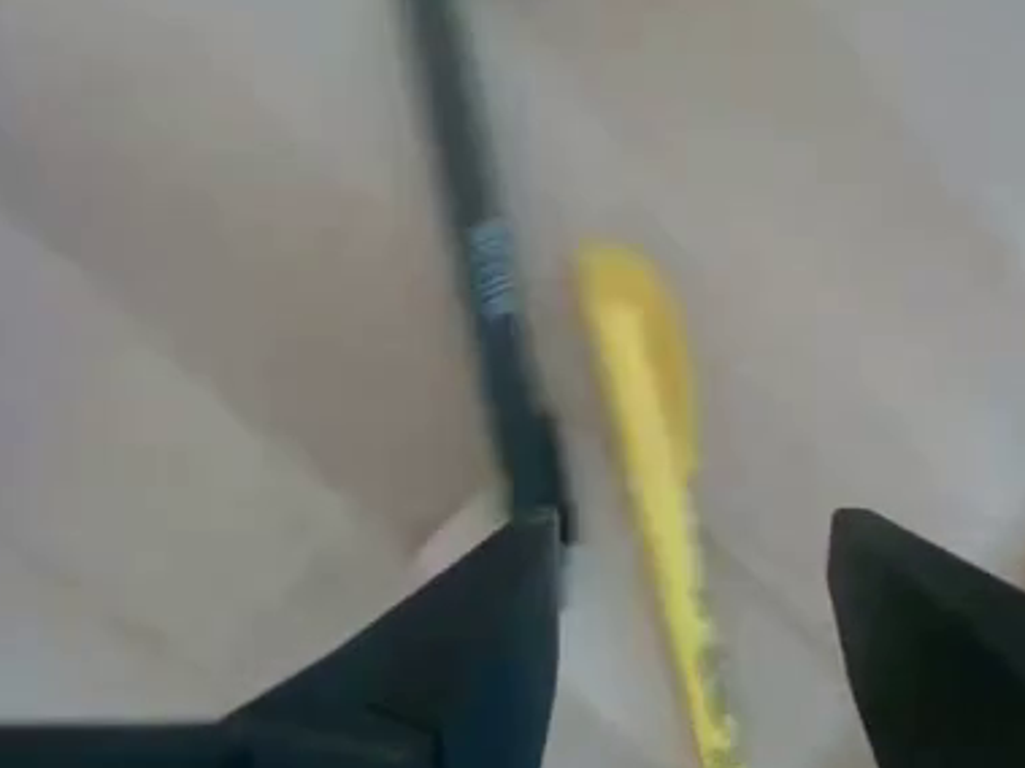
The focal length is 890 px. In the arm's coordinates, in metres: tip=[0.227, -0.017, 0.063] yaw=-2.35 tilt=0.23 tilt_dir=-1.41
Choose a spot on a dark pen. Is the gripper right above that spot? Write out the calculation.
Dark pen: pixel (477, 266)
Spot straight below the gripper: (597, 436)
Error right in the image ≈ -0.025 m
Error up in the image ≈ 0.036 m
Image right, in the arm's axes = (cos(yaw), sin(yaw)) = (cos(-2.35), sin(-2.35)) = (-0.703, -0.711)
Image up, in the arm's axes = (-sin(yaw), cos(yaw)) = (0.711, -0.703)
Move = error right * image right + error up * image up = -0.025 * (-0.703, -0.711) + 0.036 * (0.711, -0.703) = (0.043, -0.008) m
Goal = tip + move = (0.227, -0.017) + (0.043, -0.008) = (0.270, -0.025) m
Length of the move = sqrt(0.043^2 + (-0.008)^2) = 0.044 m
Lined up (within 0.02 m)? 0.044 >= 0.02, so no
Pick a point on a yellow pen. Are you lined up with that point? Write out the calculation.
Yellow pen: pixel (658, 553)
Spot straight below the gripper: (597, 436)
Error right in the image ≈ 0.013 m
Error up in the image ≈ -0.026 m
Image right, in the arm's axes = (cos(yaw), sin(yaw)) = (cos(-2.35), sin(-2.35)) = (-0.703, -0.711)
Image up, in the arm's axes = (-sin(yaw), cos(yaw)) = (0.711, -0.703)
Move = error right * image right + error up * image up = 0.013 * (-0.703, -0.711) + (-0.026) * (0.711, -0.703) = (-0.028, 0.009) m
Goal = tip + move = (0.227, -0.017) + (-0.028, 0.009) = (0.199, -0.008) m
Length of the move = sqrt((-0.028)^2 + 0.009^2) = 0.029 m
Lined up (within 0.02 m)? 0.029 >= 0.02, so no
